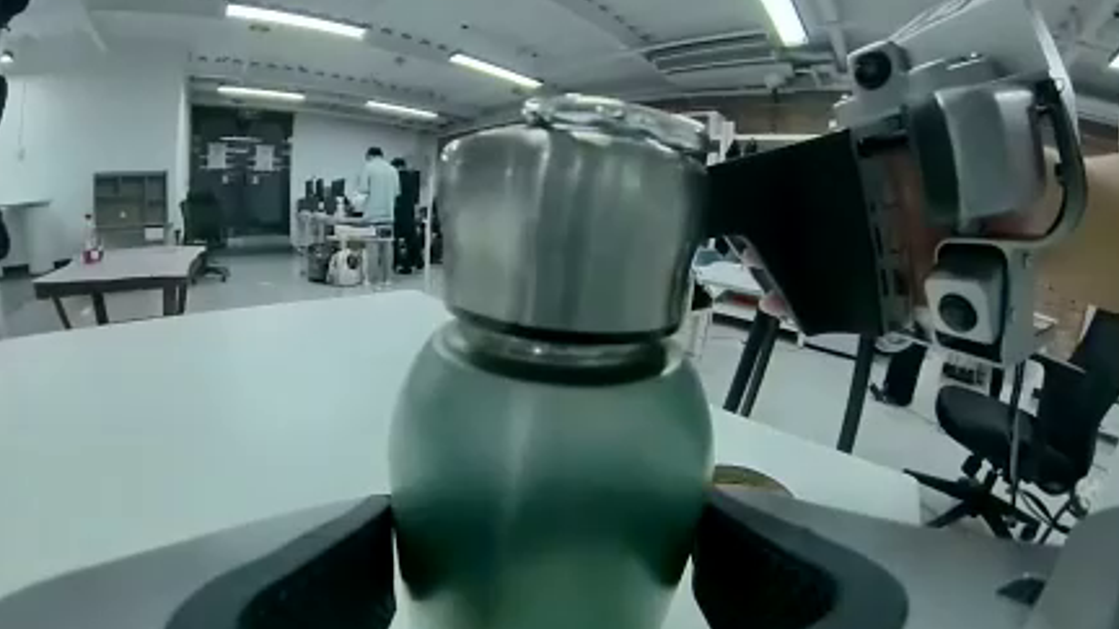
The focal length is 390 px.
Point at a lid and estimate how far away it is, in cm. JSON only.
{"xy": [573, 210], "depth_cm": 6.6}
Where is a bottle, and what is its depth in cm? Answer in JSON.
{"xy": [550, 423], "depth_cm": 7.2}
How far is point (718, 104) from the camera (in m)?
3.832
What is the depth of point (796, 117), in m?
3.280
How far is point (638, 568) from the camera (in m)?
0.080
